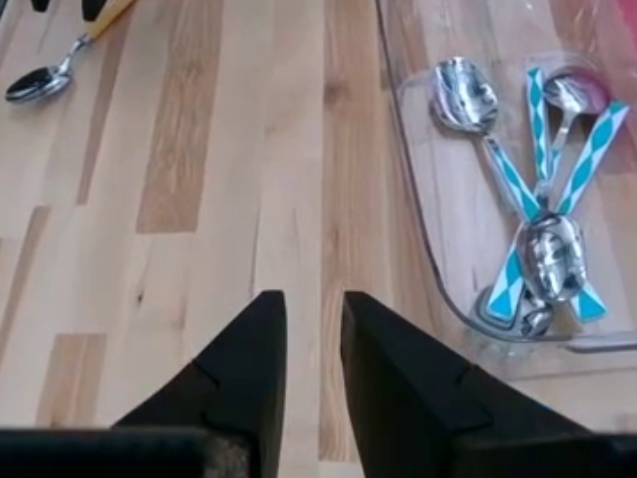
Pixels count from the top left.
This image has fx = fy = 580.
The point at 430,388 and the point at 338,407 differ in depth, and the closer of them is the point at 430,388.
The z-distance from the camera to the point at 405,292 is thirty-seven centimetres.
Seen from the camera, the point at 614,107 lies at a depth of forty centimetres.
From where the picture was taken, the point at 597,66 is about forty-three centimetres away.
